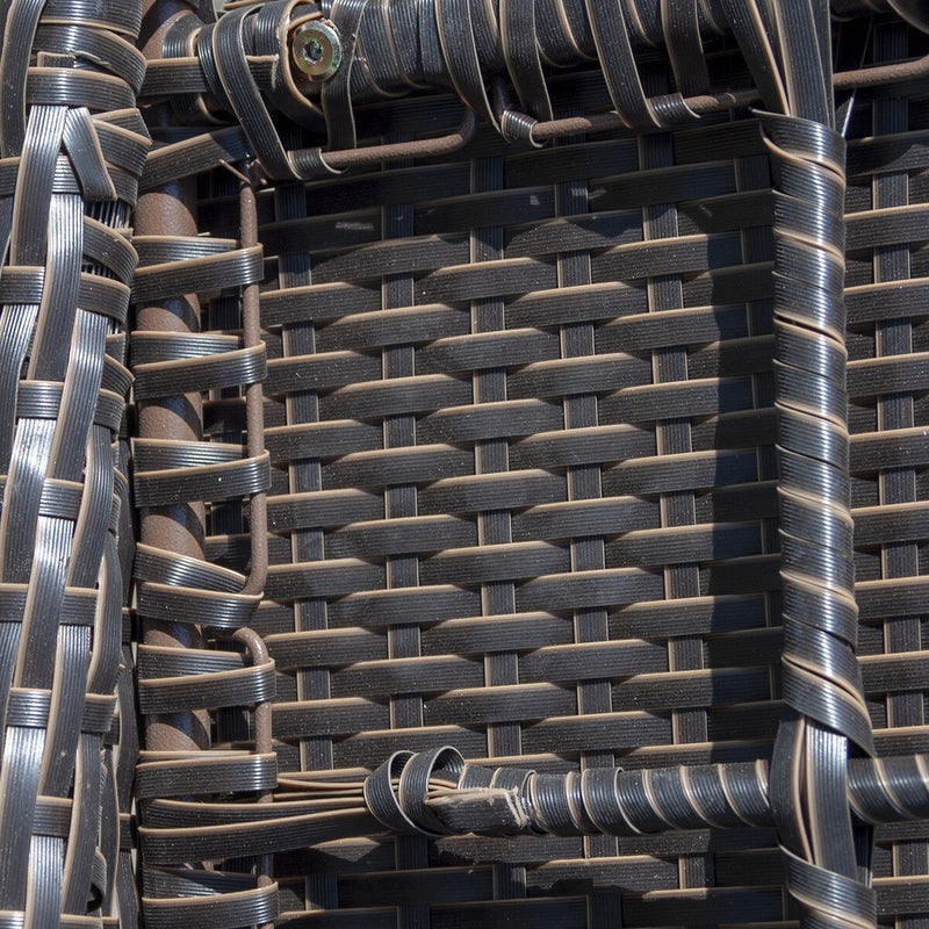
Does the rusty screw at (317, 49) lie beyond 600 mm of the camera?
No.
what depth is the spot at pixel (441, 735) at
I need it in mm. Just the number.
465
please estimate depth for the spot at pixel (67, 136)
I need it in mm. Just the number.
445
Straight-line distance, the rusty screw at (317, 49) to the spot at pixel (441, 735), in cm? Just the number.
15.2
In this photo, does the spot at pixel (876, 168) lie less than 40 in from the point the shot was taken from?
Yes.
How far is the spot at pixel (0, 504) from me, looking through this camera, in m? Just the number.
0.436
